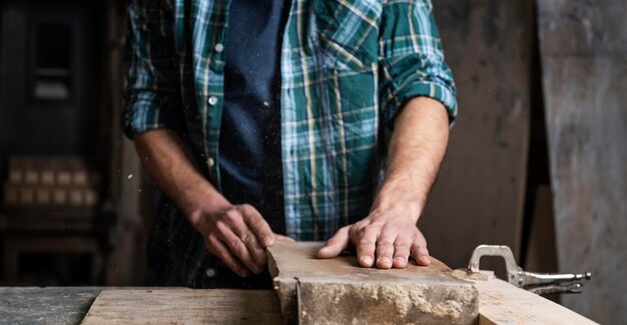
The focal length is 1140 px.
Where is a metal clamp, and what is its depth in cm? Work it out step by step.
Location: (529, 277)
Edge pixels: (472, 256), (580, 289)
Span in the image = sqrt((580 - 472)**2 + (289 - 256)**2) = 113 px
Physical span ~ 17.0 cm
Depth = focal length * physical span / span in the image = 1140 * 17.0 / 113 = 171.5 cm
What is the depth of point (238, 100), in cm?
205.3
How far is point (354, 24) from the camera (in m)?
2.07
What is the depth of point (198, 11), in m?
2.06
